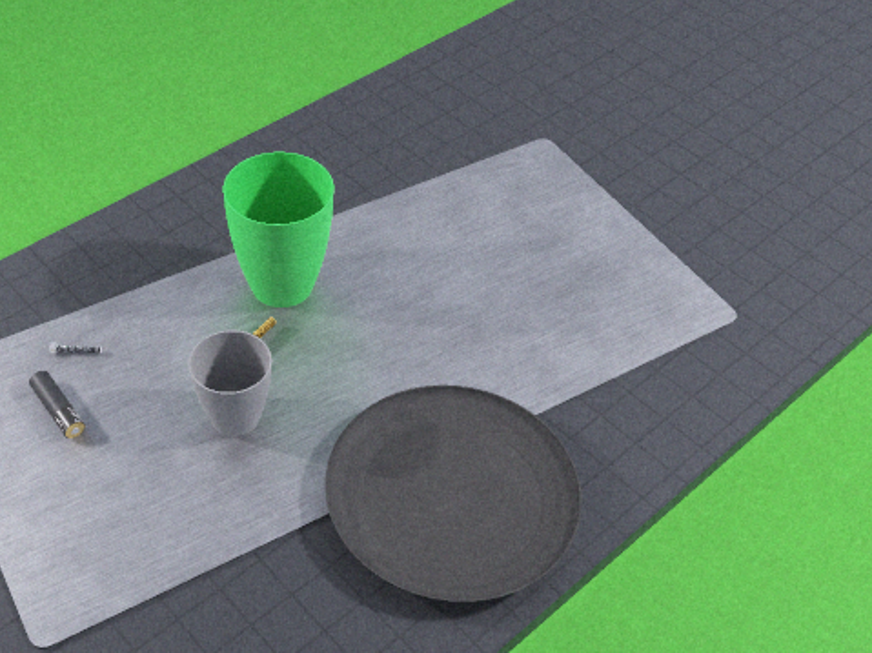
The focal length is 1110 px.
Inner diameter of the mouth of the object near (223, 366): 0.061 m
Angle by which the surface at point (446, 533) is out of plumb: 90°
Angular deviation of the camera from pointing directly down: 42°
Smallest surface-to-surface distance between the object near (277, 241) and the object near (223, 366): 0.078 m
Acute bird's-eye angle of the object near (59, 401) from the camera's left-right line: 51°
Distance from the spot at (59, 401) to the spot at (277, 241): 0.219 m
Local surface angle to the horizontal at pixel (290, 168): 88°
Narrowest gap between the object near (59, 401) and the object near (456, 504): 0.199 m
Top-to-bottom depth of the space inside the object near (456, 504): 0.014 m
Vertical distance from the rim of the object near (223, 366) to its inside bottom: 0.064 m
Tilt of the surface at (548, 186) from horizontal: 0°
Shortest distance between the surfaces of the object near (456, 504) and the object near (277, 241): 0.132 m
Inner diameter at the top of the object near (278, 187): 0.089 m
